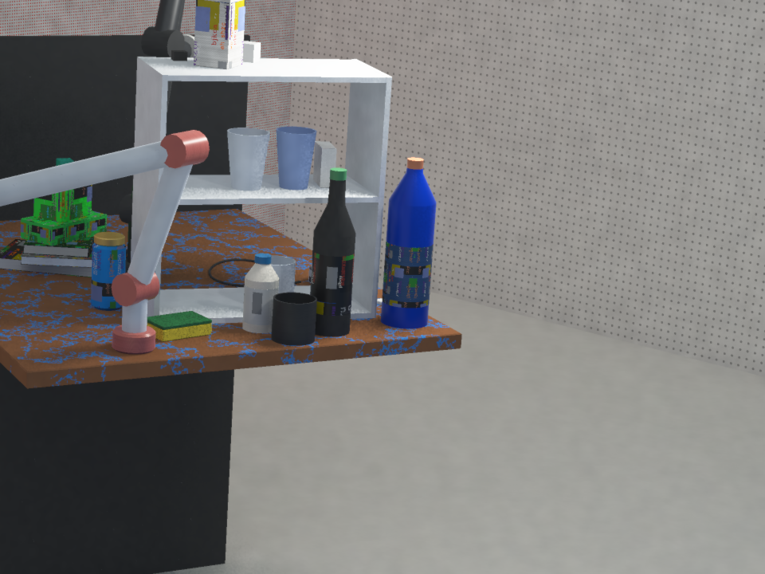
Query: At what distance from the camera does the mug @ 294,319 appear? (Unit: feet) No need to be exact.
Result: 11
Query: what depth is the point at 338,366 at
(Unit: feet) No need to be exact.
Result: 21
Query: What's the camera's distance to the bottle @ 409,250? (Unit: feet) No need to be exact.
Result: 12
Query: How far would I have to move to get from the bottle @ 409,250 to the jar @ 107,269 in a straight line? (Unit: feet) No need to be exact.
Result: 2
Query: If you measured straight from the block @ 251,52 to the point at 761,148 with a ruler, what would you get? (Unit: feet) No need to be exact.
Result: 10
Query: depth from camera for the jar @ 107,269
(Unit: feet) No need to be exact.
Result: 12
